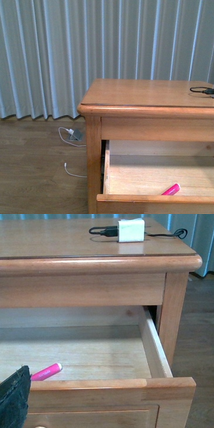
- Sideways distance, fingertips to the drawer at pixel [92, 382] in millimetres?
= 21 to the left
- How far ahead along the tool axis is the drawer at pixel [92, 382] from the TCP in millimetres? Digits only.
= 112
